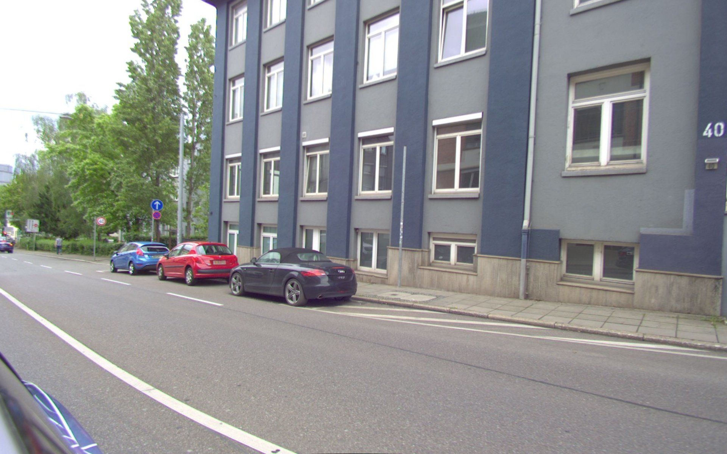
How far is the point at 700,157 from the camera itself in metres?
7.30

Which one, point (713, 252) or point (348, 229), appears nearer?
point (713, 252)

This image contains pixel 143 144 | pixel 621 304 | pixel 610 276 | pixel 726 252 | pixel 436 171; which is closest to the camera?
pixel 726 252

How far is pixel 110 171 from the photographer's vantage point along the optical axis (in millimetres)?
29192

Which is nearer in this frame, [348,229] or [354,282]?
[354,282]

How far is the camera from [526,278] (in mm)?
9179

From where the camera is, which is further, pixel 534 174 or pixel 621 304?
pixel 534 174

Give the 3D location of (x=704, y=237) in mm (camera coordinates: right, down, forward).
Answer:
(6593, 216, 7184)

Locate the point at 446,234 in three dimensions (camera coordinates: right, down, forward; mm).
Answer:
(2589, 247, 11055)

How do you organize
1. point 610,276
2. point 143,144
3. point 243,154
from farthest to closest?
point 143,144
point 243,154
point 610,276

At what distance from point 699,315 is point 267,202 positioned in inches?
565

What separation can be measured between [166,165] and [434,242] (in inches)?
907

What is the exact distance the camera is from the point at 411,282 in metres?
11.4

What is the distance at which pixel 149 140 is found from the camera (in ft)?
89.8

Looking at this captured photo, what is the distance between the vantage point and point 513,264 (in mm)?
9444

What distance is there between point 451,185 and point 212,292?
27.9 feet

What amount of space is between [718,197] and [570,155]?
2.80 m

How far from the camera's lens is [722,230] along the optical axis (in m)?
7.00

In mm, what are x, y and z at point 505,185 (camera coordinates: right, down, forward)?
(3775, -1009, 9652)

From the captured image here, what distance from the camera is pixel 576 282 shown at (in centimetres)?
877

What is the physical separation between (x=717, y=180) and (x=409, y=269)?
7.10m

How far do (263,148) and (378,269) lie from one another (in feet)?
26.5

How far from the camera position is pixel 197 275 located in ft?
40.6
